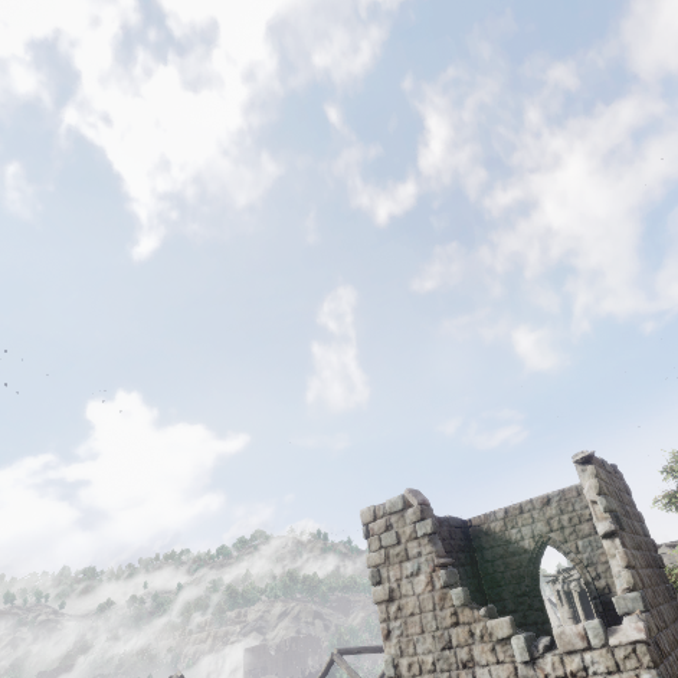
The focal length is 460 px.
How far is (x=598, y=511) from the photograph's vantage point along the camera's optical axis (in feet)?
32.6

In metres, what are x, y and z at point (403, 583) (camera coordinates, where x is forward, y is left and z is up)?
(10.84, -1.67, -6.39)

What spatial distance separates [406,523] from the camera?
11.4 m

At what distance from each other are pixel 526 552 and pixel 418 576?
5.66 m

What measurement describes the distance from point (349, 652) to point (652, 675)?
78.3 ft

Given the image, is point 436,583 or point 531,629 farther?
point 531,629

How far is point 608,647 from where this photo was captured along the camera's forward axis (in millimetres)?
7543

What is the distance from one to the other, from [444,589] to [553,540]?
5.71 m

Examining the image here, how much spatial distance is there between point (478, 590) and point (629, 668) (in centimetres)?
753

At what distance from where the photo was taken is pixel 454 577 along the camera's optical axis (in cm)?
1022

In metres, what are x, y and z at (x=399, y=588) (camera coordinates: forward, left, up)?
(10.88, -1.57, -6.52)

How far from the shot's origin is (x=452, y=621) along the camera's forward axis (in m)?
9.66

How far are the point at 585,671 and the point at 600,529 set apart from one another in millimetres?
3049

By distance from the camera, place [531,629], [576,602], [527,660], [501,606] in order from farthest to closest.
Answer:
[576,602] > [501,606] > [531,629] > [527,660]

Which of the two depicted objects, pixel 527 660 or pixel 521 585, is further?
pixel 521 585

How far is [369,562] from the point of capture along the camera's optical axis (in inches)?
461

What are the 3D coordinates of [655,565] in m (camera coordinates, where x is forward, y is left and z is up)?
(11.00, -8.62, -6.35)

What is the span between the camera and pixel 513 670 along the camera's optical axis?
8447 mm

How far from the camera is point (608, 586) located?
39.9ft

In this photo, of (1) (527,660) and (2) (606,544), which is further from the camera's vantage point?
(2) (606,544)

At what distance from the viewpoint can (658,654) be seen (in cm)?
740

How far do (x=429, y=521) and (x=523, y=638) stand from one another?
326 centimetres

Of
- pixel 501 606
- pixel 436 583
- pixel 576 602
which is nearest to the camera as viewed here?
pixel 436 583
